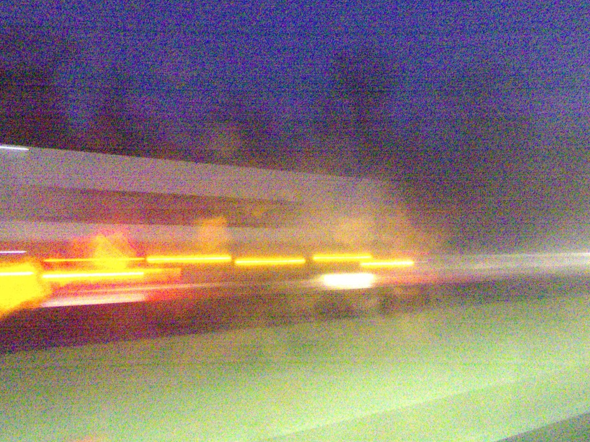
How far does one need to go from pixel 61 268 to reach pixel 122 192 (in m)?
2.59

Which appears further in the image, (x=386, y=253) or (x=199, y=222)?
(x=386, y=253)

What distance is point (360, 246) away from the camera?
17.9 metres

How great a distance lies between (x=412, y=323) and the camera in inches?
127

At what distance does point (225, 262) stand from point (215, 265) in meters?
0.33

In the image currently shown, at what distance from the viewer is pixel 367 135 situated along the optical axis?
197 feet

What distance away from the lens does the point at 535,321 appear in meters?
3.86

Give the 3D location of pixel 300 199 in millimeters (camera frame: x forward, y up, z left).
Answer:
(16768, 742, -222)

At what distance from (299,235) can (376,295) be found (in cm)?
1120

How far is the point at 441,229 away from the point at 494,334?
46.8 m

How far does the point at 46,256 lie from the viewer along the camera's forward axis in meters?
13.1

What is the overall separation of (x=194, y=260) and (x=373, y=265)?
712cm

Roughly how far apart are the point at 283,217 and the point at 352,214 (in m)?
2.90

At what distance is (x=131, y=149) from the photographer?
1428 cm

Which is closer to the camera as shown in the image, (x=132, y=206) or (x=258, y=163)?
(x=132, y=206)

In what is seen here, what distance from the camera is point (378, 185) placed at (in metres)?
18.4

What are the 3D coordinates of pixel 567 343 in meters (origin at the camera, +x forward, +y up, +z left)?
(3.98, -1.05, -2.42)

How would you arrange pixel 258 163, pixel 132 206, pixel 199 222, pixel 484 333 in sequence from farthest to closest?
pixel 258 163 → pixel 199 222 → pixel 132 206 → pixel 484 333

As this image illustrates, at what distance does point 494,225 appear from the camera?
52.7 meters

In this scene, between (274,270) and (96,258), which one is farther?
(274,270)

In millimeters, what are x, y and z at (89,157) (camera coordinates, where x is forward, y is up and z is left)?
(13717, 1722, 5824)

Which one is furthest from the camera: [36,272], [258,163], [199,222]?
[258,163]

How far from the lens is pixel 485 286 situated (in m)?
6.31
